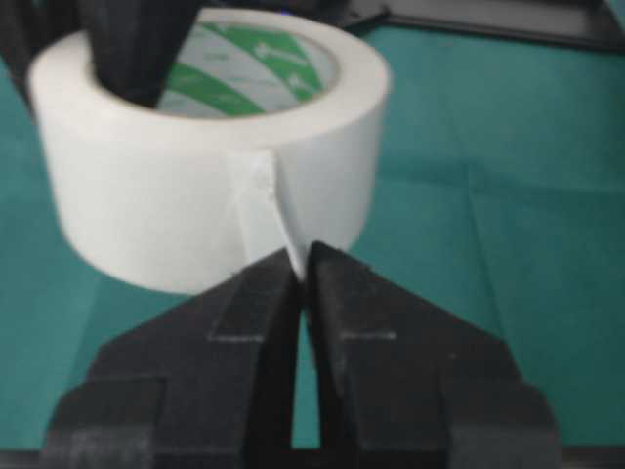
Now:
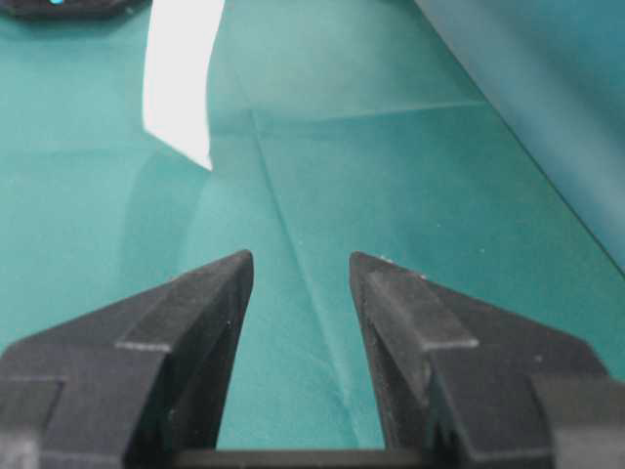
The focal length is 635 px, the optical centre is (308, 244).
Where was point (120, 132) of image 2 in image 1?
hidden
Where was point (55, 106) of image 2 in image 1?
hidden
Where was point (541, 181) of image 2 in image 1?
out of view
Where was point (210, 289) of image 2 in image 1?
on the gripper
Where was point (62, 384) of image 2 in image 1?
on the gripper
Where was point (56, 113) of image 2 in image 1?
hidden
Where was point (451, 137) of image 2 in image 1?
out of view
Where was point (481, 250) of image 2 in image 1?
out of view
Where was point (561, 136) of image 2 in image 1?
out of view
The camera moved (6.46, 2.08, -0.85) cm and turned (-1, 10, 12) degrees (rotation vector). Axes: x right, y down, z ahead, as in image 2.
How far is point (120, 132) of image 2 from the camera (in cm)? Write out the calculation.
Match in image 1: hidden, so can't triangulate
Depth ≈ 48.8 cm
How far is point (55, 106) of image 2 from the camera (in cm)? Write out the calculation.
Match in image 1: hidden, so can't triangulate
Depth ≈ 50.6 cm
